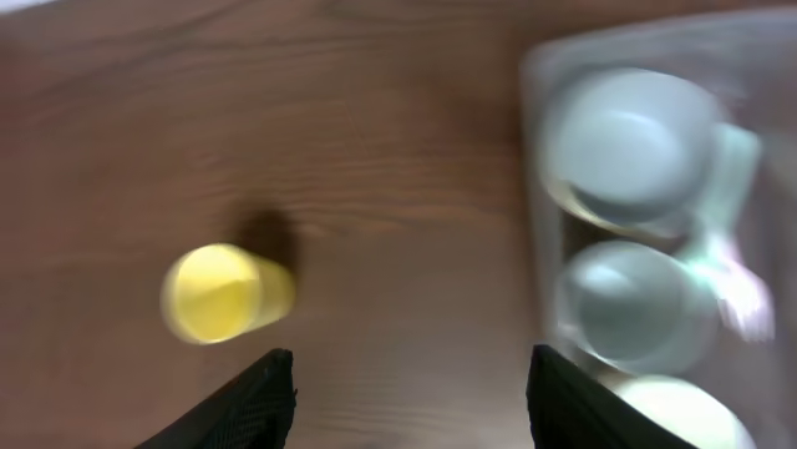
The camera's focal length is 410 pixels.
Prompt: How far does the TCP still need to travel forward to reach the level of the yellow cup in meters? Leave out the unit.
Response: 0.226

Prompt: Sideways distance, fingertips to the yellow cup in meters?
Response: 0.158 to the left

